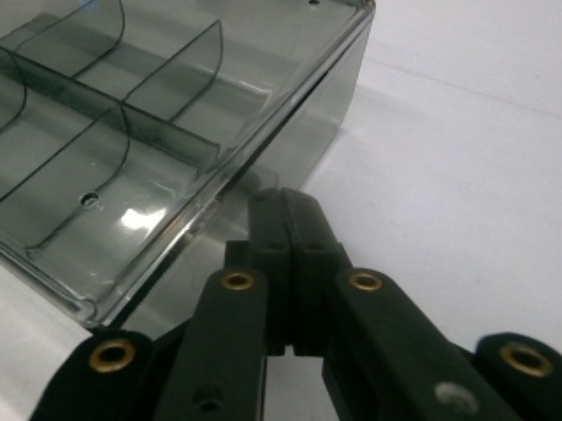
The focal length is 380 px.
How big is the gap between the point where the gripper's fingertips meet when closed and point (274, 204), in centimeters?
1.7

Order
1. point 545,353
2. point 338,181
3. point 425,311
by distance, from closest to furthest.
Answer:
point 545,353 < point 425,311 < point 338,181

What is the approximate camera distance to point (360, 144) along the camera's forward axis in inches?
6.13

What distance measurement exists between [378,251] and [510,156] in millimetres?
72

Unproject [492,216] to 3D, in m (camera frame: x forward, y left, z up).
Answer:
(0.139, -0.073, -0.002)

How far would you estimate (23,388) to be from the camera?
0.322 feet

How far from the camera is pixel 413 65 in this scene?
0.19 meters

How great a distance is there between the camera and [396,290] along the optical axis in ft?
0.23

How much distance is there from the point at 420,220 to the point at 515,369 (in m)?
0.08

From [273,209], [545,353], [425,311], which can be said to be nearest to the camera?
[545,353]

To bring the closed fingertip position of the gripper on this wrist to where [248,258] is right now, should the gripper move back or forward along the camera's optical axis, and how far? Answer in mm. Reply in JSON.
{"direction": "back", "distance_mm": 33}

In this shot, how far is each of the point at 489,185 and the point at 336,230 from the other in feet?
0.20

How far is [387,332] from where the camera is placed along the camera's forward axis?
6.0cm

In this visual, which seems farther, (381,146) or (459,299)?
(381,146)

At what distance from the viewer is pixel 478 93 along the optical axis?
0.579ft

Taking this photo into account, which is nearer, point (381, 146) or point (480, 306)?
point (480, 306)

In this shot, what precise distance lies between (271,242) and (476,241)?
8.5 cm

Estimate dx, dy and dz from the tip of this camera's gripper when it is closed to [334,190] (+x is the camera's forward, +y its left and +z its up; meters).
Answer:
(0.029, -0.020, 0.014)

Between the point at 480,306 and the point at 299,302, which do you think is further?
the point at 480,306

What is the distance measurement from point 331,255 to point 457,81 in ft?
0.47

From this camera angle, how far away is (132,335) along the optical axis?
0.06m

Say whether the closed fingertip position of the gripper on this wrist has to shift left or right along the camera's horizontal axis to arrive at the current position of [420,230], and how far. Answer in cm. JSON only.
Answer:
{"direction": "right", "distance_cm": 4.8}

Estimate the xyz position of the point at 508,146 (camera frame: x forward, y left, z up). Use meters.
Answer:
(0.159, -0.090, 0.026)

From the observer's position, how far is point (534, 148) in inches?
6.24

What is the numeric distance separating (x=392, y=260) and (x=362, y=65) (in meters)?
0.10

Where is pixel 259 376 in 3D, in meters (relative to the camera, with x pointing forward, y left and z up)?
(0.051, 0.003, -0.022)

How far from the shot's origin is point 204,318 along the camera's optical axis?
60 mm
